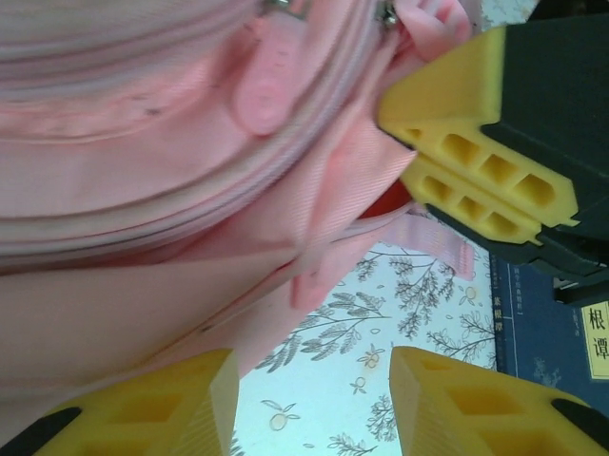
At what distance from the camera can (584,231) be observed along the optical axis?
0.102 m

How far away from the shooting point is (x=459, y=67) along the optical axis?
0.103m

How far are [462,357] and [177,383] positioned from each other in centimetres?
22.5

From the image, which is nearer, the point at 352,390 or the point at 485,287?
the point at 352,390

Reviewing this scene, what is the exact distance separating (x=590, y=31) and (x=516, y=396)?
0.327 feet

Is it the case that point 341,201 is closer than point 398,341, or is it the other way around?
point 341,201

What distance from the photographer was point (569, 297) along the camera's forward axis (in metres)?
0.145

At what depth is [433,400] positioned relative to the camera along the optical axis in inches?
2.53

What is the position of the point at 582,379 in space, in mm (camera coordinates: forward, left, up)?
(275, -206, -113)

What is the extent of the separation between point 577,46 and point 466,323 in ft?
0.649

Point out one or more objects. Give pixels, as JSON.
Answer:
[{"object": "student bag", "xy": [143, 190]}]

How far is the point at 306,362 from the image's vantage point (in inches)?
7.95

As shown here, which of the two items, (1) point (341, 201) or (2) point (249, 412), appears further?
(2) point (249, 412)

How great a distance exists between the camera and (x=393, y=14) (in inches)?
5.04

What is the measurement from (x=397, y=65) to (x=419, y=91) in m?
0.026

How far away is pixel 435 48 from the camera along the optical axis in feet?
0.440

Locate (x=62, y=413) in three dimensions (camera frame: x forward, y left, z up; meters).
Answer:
(0.063, 0.042, -0.032)

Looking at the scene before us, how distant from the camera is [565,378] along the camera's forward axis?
0.269 metres
